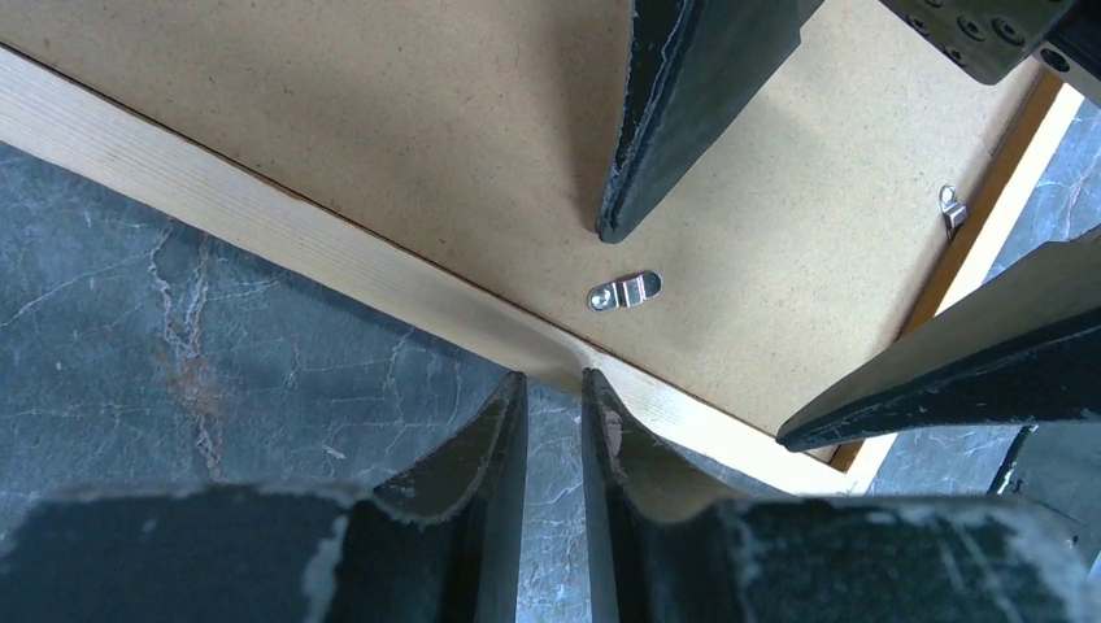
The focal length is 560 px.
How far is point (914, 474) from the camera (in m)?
0.25
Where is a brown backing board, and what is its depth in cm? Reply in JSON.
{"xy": [422, 110], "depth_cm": 12.9}
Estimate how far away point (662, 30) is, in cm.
9.5
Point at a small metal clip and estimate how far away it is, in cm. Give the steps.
Position in the image: (629, 291)
Edges: (588, 304), (661, 281)
Span in the image = sqrt((661 - 588)^2 + (304 - 281)^2) = 77 px
Real span ≈ 2.3 cm
Depth = focal length * real span / span in the image = 560 * 2.3 / 77 = 16.7 cm
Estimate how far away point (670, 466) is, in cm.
8.4
